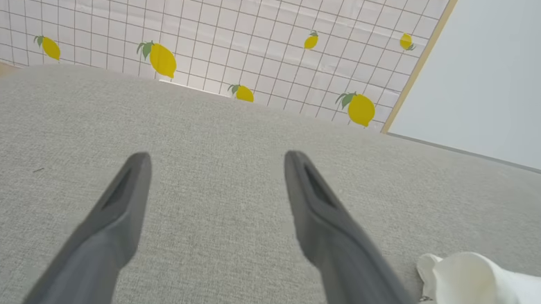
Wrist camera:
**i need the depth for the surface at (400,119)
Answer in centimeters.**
123.6cm.

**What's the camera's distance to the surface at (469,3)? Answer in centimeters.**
103.2cm.

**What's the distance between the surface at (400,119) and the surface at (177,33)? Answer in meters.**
0.788m.

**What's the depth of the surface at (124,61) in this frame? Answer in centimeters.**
93.2cm.

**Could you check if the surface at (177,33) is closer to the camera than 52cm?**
No.

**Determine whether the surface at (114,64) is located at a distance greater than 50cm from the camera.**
Yes.

